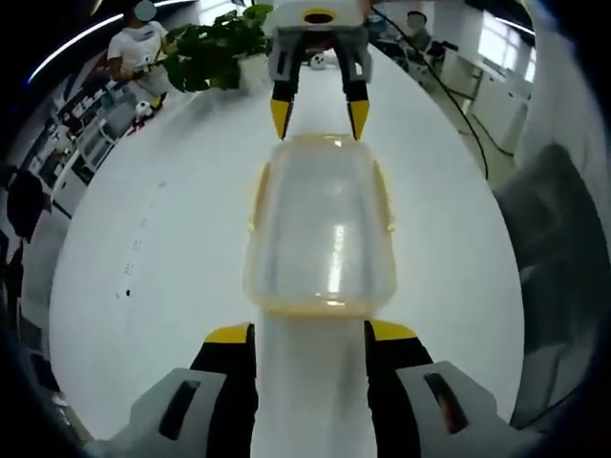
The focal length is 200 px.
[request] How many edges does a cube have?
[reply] A cube has twelve edges.
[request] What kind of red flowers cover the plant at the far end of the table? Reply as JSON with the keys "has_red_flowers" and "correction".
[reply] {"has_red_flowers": false, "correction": "The plant shows green leaves, with no red flowers visible."}
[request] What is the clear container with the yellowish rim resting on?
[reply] It is resting on the white table.
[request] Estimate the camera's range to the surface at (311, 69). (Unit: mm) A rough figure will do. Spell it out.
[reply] Five hundred thirty-six millimetres.
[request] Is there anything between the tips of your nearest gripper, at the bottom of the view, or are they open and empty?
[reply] Open, not gripping anything
